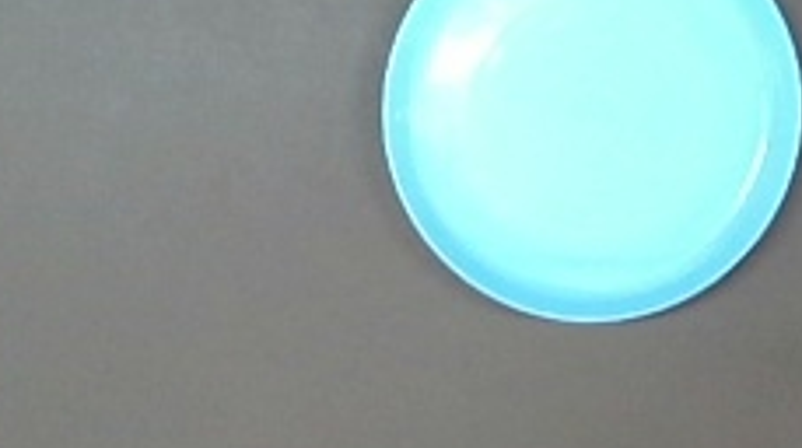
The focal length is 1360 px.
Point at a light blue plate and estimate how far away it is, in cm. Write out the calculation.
Pixel: (590, 82)
Endpoints: (383, 110), (800, 110)
Size in pixels = 800 - 383 = 417 px
Physical size ≈ 18.4 cm
Distance from the camera = focal length × physical size / size in pixels = 1360 × 18.4 / 417 = 60.0 cm
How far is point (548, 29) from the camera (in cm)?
60.6
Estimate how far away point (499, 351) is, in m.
0.636
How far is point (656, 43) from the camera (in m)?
0.604
